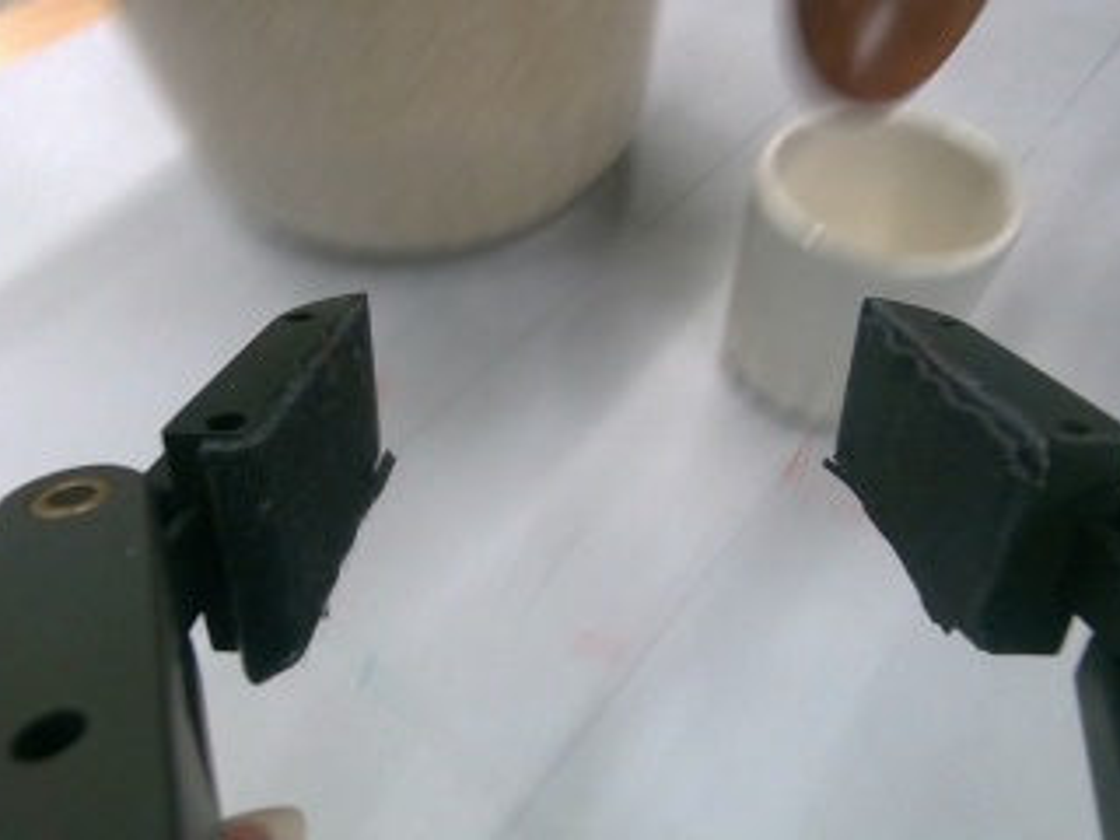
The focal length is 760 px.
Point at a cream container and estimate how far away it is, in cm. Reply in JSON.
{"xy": [397, 106], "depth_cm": 20.0}
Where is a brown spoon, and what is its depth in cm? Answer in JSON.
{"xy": [887, 40], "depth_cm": 18.2}
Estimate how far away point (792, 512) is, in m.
0.21
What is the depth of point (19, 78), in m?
0.34
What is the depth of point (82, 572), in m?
0.06
